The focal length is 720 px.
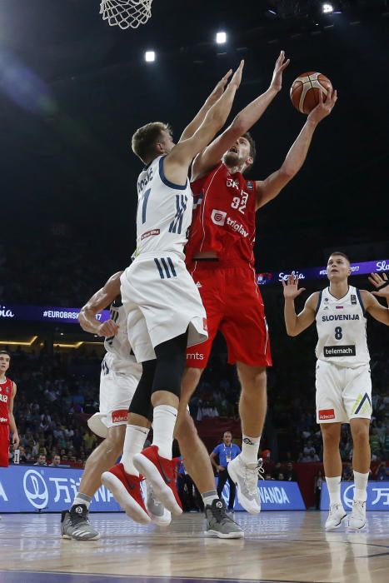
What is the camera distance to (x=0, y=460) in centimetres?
1005

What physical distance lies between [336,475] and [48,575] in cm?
427

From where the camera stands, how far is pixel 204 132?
3957mm

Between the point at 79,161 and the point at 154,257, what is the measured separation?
2278 centimetres

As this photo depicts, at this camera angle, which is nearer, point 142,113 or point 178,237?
point 178,237

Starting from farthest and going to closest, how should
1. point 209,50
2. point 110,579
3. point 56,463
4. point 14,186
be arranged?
1. point 14,186
2. point 209,50
3. point 56,463
4. point 110,579

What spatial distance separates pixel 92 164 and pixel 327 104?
21.4 metres

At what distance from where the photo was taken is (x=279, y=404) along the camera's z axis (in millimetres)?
24797

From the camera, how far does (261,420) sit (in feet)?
16.1

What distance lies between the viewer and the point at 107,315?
26.9 m

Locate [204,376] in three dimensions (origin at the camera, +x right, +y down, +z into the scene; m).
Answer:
(0.37, 3.10, 26.33)

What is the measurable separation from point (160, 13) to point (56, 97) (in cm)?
501

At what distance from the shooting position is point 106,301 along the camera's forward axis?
15.2 ft

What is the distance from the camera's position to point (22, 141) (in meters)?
23.8

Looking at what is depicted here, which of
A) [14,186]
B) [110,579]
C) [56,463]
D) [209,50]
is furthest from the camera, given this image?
[14,186]

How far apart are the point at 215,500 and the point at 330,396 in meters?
2.22

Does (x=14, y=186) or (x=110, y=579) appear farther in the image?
(x=14, y=186)

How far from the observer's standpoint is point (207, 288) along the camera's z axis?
4.55m

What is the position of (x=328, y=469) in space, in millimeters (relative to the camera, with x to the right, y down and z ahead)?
(1208, 1601, 6473)

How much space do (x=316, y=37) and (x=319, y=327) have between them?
42.4 feet

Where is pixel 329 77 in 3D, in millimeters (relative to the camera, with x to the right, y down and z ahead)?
(3690, -5865, 19656)

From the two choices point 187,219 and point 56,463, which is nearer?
point 187,219

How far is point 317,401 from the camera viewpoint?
648 centimetres
